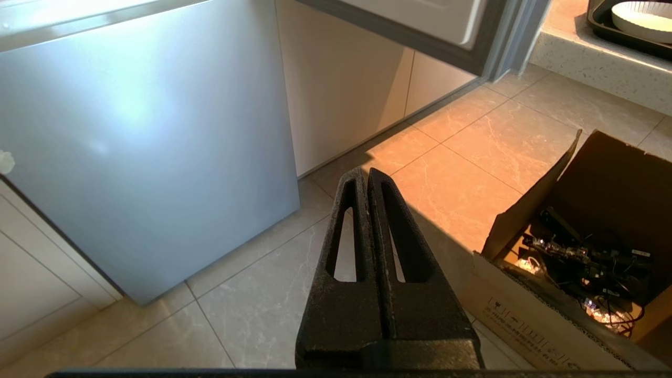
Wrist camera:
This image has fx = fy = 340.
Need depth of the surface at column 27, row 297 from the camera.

86.8 centimeters

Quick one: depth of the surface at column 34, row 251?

81.4 centimeters

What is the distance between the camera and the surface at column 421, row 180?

140.2 centimeters

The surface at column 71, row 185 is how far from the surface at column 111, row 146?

11.3 centimeters

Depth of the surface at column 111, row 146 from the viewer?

71.3 centimeters

